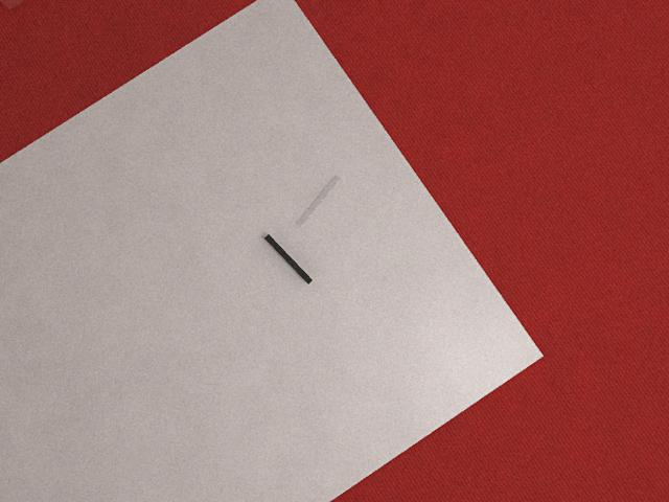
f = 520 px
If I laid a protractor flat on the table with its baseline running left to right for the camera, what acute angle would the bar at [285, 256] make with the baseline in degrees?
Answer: 46°
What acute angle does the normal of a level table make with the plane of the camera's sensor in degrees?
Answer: 83°
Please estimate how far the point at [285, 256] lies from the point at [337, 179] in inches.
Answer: 6.0 inches
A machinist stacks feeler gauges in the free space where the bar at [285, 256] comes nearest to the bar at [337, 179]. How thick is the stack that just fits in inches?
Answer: 1.7 inches
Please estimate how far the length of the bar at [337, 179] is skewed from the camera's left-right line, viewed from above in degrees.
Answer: 51°
